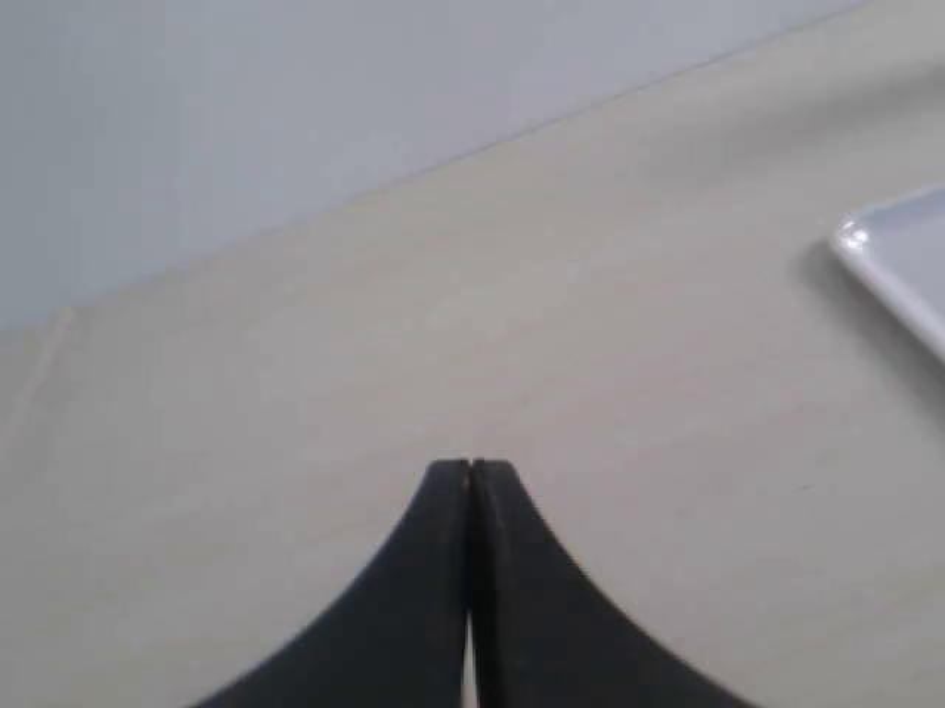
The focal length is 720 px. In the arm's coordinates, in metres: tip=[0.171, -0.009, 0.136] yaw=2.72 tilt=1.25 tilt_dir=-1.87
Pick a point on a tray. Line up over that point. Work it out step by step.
Tray: at (901, 258)
Going straight down, the gripper lands: below the image
Offset right in the image ≈ 0.158 m
Offset up in the image ≈ 0.222 m
Image right, in the arm's axes = (cos(yaw), sin(yaw)) = (cos(2.72), sin(2.72)) = (-0.912, 0.409)
Image up, in the arm's axes = (-sin(yaw), cos(yaw)) = (-0.409, -0.912)
Move = offset right × image right + offset up × image up = 0.158 × (-0.912, 0.409) + 0.222 × (-0.409, -0.912) = (-0.235, -0.138) m
Goal = tip + move = (0.171, -0.009) + (-0.235, -0.138) = (-0.064, -0.147) m
Distance to move = √((-0.235)² + (-0.138)²) = 0.273 m
Lined up to begin with (within 0.02 m)? 0.273 ≥ 0.02, so no
